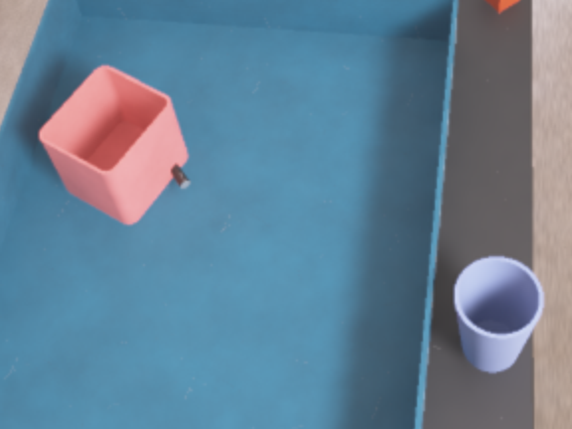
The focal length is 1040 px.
Distance from camera to the bin at pixel (106, 140): does it exceed 2.4 metres? True or false? -> False
Let me know the depth of the point at (223, 263). (Unit: m) -> 0.940 metres
how far away is the cup at pixel (497, 308) from the camera in this shot
(Unit: m) -> 0.870 metres
Checking: how far is the point at (177, 12) from my camera right now? (Unit: m) -> 1.071 metres
Work out how far the point at (344, 318) is from the camera's viewpoint. (Unit: m) -> 0.902 metres
Could you work out the distance between the point at (18, 324) and the cup at pixel (497, 308)? (Unit: m) -> 0.414 metres
Quick one: depth of the point at (372, 356)? (Unit: m) -> 0.883 metres
Compute the depth of the point at (18, 324) in camera coordinates. (Unit: m) -> 0.930 metres
